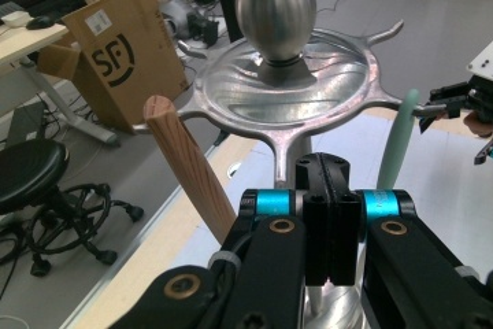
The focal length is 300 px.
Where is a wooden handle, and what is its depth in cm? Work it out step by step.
Pixel: (188, 170)
Opposite edges: (175, 176), (206, 158)
Apparent span = √((206 - 175)² + (176 - 158)²) = 36 px
True span ≈ 1.6 cm
Distance = focal length · true span / apparent span = 300 · 1.6 / 36 = 13.3 cm
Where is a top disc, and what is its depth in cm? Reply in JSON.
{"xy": [288, 88], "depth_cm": 12.4}
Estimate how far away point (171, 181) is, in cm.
144.0
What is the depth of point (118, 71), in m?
1.487
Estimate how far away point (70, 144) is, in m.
1.696
